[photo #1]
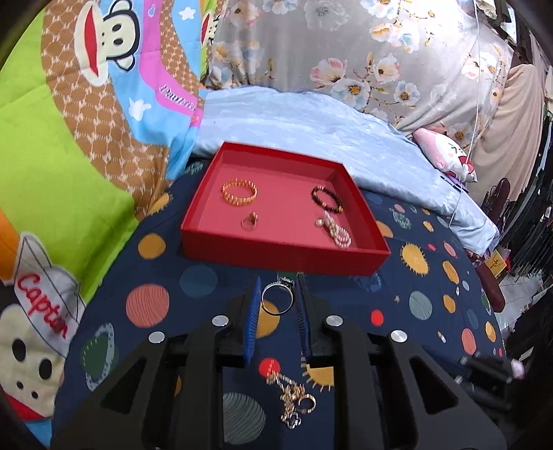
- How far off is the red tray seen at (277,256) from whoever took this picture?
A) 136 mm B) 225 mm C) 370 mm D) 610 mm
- B)
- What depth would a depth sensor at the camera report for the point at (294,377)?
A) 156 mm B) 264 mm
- A)
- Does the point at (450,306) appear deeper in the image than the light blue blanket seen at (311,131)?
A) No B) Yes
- A)
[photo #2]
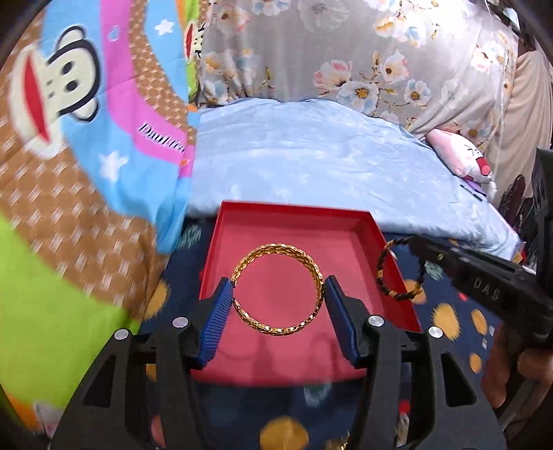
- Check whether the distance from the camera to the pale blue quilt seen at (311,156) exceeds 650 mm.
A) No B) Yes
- A)
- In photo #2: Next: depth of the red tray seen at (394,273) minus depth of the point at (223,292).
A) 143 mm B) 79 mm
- A)
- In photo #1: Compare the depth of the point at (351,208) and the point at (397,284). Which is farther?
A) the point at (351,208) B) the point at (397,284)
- A)
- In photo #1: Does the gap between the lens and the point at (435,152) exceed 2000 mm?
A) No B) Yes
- A)
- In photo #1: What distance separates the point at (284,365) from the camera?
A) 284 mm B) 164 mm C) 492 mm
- B)
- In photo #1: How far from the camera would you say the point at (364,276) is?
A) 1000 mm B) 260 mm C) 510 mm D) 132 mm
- B)
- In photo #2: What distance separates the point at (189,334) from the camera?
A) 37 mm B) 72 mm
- B)
